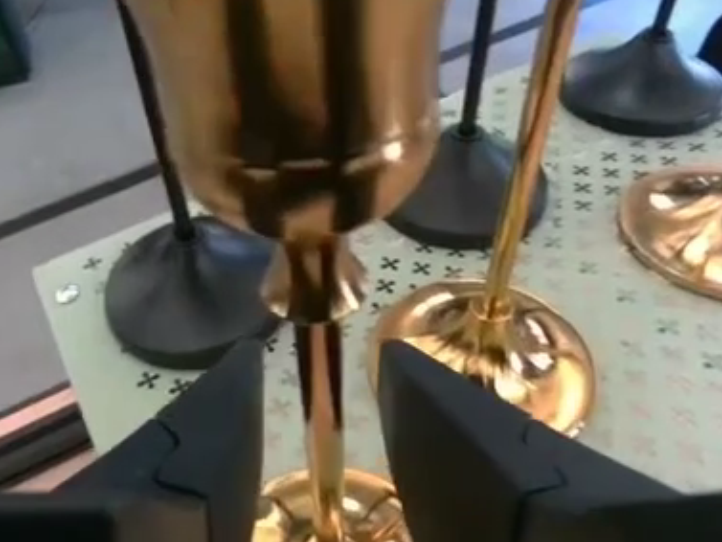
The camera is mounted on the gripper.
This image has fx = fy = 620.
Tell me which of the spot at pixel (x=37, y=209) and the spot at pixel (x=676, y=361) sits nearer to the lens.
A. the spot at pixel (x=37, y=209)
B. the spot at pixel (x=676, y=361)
B
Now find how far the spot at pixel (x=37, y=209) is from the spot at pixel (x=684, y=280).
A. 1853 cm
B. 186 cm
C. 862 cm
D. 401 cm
B
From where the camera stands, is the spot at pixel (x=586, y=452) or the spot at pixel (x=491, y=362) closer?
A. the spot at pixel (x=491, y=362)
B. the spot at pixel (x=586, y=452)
B
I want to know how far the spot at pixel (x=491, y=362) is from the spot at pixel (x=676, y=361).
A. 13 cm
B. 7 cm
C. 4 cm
B
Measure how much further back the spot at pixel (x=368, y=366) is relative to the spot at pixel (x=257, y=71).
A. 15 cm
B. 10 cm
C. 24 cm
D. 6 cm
A
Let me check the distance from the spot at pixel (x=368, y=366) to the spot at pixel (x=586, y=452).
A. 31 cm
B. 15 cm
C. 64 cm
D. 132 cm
B
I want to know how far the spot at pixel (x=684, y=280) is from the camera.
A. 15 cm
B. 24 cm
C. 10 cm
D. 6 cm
B
